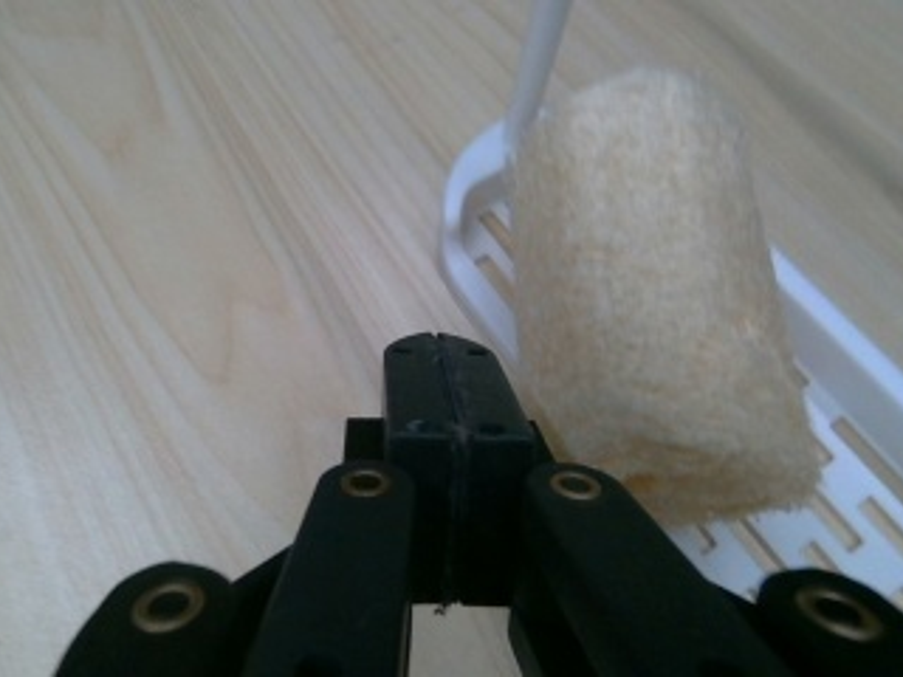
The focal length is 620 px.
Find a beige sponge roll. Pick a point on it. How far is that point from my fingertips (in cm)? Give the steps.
Where the fingertips would meet: pixel (420, 374), depth ≈ 11.2 cm
Beige sponge roll: pixel (647, 297), depth ≈ 10.3 cm
Forward = object depth - fingertip depth = 10.3 - 11.2 = -0.9 cm
Right of the fingertips ≈ 3.8 cm
Down from the fingertips ≈ -1.3 cm
Total distance = sqrt(forward^2 + right^2 + down^2) = sqrt((-0.9)^2 + 3.8^2 + (-1.3)^2) = 4.1 cm
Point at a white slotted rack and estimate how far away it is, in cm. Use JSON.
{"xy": [890, 424], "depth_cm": 13.5}
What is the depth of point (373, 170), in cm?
17.7
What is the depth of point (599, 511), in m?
0.065
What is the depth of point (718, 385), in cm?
9.9
